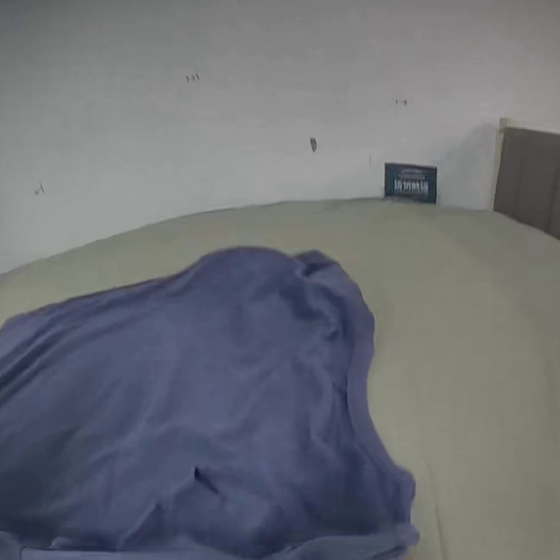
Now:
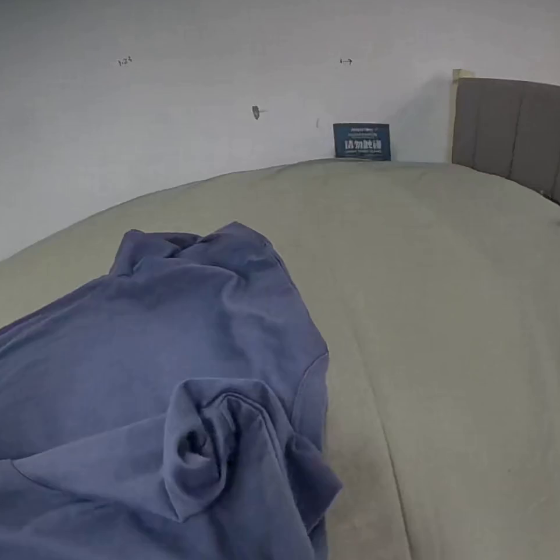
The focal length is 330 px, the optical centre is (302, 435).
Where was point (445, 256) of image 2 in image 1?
[484, 308]
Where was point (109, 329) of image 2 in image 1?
[183, 340]
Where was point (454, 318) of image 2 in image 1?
[488, 367]
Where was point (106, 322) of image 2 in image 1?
[180, 333]
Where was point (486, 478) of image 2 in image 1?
[504, 504]
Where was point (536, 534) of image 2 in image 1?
[541, 553]
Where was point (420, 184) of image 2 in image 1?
[465, 232]
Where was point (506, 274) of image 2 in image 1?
[537, 329]
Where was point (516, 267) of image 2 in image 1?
[546, 323]
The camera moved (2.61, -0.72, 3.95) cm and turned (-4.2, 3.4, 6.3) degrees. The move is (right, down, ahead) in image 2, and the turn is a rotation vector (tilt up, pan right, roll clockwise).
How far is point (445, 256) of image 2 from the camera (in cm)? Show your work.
Match in image 1: (484, 308)
Lens distortion: too large to triangulate
Depth ≈ 30.8 cm
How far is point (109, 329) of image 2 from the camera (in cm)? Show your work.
Match in image 1: (183, 340)
Lens distortion: too large to triangulate
Depth ≈ 25.7 cm
